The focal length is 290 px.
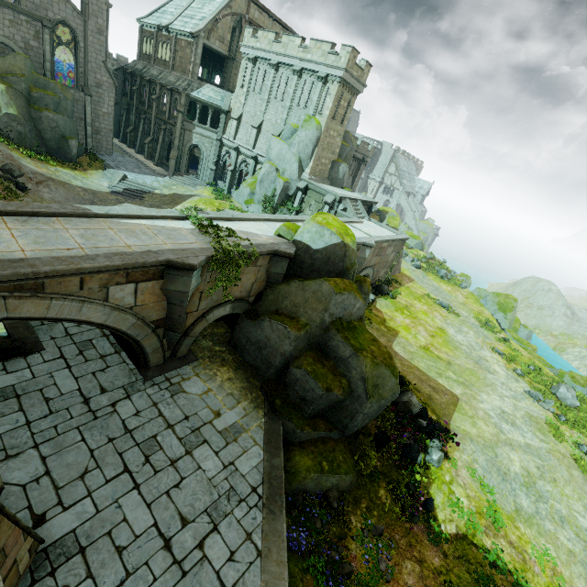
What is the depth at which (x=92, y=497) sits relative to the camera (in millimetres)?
7672

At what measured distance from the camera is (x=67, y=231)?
907cm

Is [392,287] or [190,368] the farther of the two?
[392,287]

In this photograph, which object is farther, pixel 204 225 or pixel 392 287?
pixel 392 287

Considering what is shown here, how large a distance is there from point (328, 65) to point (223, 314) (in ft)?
83.0

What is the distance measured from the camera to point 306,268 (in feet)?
46.6

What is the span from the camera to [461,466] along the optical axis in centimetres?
1277

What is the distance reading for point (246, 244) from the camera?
12.5 m

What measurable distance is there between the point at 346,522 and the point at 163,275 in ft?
35.0

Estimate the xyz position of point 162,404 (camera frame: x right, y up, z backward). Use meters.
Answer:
(-4.69, -4.00, -10.53)

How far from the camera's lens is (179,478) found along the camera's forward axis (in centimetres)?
873

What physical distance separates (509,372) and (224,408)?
21.4 m

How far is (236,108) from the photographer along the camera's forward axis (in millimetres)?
33469

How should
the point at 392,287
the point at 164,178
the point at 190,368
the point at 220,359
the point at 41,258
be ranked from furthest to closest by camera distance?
the point at 164,178, the point at 392,287, the point at 220,359, the point at 190,368, the point at 41,258

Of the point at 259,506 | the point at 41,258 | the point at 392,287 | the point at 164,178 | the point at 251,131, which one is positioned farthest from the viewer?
the point at 164,178

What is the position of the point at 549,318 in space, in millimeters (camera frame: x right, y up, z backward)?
(49486, -4869, -56656)

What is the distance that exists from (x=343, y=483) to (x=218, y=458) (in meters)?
4.98

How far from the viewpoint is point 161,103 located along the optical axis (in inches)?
1407

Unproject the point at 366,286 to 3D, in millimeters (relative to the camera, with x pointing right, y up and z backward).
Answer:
(3851, 363, -15500)

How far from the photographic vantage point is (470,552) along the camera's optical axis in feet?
34.2

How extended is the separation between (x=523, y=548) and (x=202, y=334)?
50.9 feet

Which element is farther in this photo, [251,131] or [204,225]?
[251,131]

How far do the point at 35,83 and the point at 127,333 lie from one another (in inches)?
1248
